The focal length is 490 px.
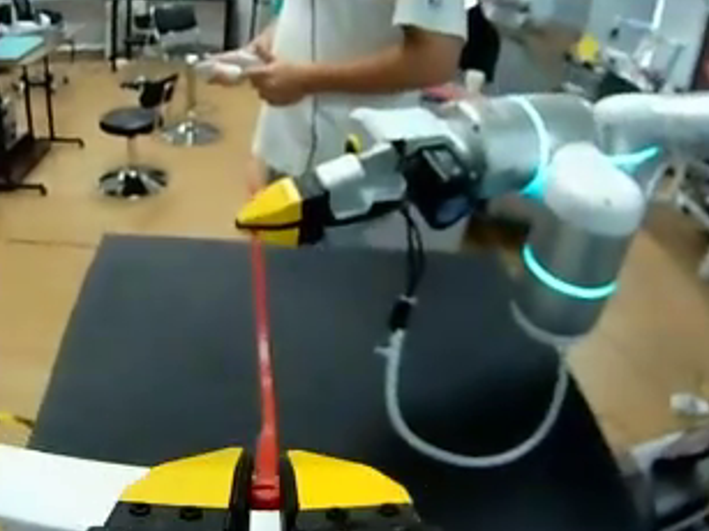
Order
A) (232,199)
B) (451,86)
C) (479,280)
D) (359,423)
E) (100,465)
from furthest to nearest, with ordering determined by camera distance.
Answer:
1. (232,199)
2. (451,86)
3. (479,280)
4. (359,423)
5. (100,465)

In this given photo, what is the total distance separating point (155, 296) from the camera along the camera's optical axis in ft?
2.04

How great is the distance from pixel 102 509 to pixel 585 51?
5.42 m

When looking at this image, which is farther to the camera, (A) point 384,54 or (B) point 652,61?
(B) point 652,61

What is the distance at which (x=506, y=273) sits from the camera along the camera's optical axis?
83.9cm

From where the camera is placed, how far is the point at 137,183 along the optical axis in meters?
2.21

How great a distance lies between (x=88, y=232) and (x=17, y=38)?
108.1cm

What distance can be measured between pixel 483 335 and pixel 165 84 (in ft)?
6.09

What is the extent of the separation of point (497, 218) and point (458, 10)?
2.18m

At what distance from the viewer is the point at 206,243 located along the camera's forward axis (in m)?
0.74

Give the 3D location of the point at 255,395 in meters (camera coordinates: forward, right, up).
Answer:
(0.533, -0.109, -0.149)

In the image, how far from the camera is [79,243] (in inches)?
72.25

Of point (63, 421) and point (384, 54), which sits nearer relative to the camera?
point (63, 421)

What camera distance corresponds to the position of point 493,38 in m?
2.38

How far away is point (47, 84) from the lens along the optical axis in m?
2.37

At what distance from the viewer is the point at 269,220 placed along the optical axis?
1.204ft

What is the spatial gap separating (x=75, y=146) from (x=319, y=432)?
8.961ft

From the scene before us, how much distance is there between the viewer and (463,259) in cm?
84.6

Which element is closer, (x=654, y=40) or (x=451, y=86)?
(x=451, y=86)

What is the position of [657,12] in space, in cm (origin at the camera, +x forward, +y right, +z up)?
(450.9, 381.4, 290.6)

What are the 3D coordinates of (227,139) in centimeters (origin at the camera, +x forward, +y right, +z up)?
(293.5, -78.7, 79.5)

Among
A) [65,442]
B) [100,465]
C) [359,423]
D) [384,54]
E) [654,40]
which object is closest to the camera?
[100,465]

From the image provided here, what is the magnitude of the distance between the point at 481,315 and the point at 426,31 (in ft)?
1.39
